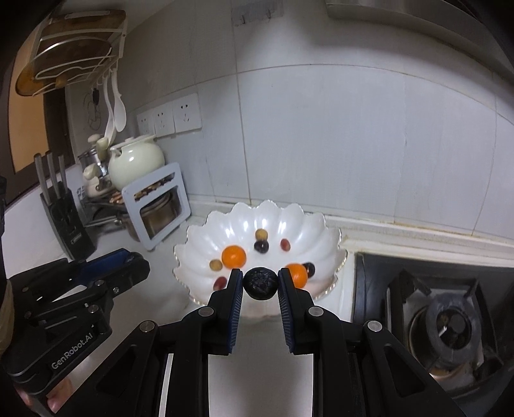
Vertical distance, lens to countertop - 0.264 m.
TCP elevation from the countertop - 0.166 m.
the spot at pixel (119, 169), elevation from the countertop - 0.202 m.
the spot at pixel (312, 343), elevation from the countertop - 0.186 m.
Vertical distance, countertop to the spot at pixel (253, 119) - 0.250 m.
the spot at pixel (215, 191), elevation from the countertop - 0.074 m.
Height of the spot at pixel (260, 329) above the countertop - 0.000 m.
